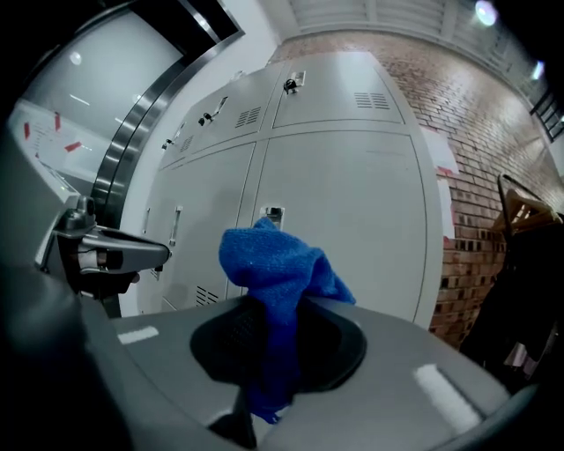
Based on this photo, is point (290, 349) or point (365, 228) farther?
point (365, 228)

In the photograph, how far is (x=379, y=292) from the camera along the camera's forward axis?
134 millimetres

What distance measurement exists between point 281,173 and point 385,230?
17.6 centimetres

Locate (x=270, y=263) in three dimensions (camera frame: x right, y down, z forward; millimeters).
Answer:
(-7, 23, 76)

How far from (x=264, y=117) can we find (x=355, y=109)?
7.86 inches

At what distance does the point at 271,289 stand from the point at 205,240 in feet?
0.757

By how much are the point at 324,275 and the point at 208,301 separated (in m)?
0.251

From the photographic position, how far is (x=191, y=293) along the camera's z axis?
9.57 inches

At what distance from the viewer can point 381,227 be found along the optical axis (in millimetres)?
148

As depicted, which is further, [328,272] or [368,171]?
[368,171]

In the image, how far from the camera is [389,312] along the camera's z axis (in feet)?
0.403

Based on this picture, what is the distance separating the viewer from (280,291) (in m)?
0.074

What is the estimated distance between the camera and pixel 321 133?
204mm

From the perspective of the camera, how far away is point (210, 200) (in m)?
0.266

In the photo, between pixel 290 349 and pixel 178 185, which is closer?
pixel 290 349

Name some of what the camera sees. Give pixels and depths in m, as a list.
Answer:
- door (352,220): 0.163 m
- cloth (277,283): 0.076 m

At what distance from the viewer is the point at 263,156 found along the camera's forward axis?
0.237 meters

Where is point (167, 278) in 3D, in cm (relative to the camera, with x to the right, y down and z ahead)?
(-32.1, 15.0, 28.8)
